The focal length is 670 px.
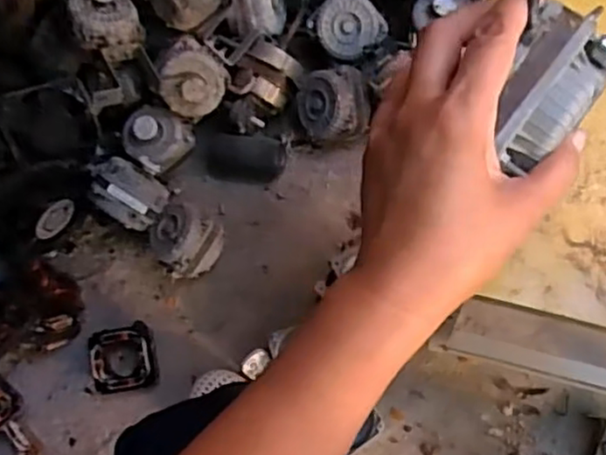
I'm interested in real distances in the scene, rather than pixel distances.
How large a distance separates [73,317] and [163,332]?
0.122 meters

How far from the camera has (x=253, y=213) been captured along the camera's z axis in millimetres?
929

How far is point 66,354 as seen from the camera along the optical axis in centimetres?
90.6

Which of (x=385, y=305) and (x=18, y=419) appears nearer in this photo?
(x=385, y=305)

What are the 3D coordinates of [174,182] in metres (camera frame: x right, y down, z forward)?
(-0.172, -0.055, 0.953)

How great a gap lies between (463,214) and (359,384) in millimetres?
87

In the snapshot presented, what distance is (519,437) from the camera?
767 millimetres

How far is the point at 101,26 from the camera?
862mm

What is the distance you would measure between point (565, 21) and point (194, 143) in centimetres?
67.0

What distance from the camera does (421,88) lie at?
309 mm

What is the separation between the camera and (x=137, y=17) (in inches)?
35.28

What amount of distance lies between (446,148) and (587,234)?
0.165 m

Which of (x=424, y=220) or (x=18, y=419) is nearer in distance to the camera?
(x=424, y=220)

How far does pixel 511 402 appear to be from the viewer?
0.777 meters

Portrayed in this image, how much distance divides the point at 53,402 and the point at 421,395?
491 millimetres

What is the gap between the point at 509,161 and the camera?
0.316 meters

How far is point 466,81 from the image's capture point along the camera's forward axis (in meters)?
0.293

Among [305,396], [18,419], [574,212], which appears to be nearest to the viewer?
[305,396]

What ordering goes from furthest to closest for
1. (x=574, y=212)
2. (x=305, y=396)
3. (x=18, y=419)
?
(x=18, y=419), (x=574, y=212), (x=305, y=396)

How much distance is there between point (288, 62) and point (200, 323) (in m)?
0.356

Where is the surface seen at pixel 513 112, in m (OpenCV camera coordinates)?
(0.098, -0.051, 0.311)

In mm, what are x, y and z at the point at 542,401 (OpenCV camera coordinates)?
(294, 212, 769)

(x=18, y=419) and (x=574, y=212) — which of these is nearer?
(x=574, y=212)
